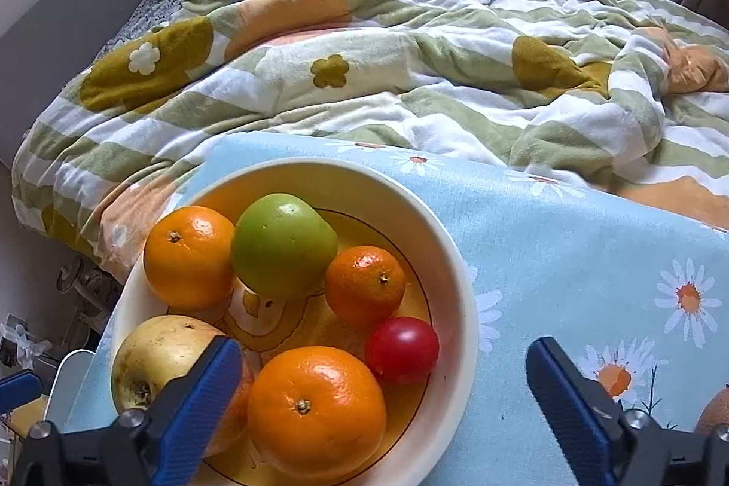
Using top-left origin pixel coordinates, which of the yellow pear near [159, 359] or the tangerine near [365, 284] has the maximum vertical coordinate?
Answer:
The yellow pear
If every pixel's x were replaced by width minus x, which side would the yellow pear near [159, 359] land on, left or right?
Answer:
Right
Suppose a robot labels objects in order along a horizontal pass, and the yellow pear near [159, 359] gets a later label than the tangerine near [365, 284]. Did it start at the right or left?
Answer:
Right
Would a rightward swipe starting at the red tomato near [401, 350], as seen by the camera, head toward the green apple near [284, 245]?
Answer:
No
